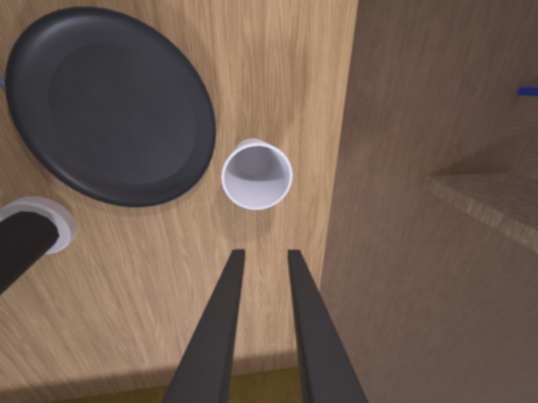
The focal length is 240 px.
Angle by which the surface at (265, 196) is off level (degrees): 81
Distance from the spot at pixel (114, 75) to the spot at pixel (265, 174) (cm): 22
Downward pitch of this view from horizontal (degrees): 62
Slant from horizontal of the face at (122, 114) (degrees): 0
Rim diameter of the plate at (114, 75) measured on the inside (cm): 23
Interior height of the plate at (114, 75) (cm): 2
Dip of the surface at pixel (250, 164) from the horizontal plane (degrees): 0
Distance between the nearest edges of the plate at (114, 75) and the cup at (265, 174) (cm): 2
